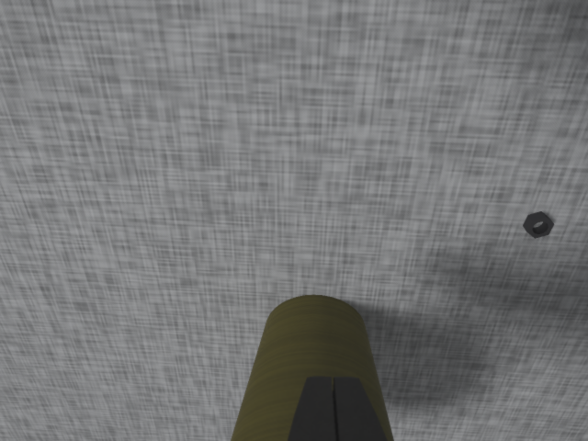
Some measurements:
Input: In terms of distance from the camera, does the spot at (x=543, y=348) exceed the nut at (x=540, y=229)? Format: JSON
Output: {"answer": true}
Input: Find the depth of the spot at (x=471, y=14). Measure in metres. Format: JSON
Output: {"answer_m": 0.153}
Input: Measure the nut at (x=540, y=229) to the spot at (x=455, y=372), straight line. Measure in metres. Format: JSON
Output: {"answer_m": 0.101}
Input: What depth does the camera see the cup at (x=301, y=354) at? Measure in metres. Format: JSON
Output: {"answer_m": 0.191}
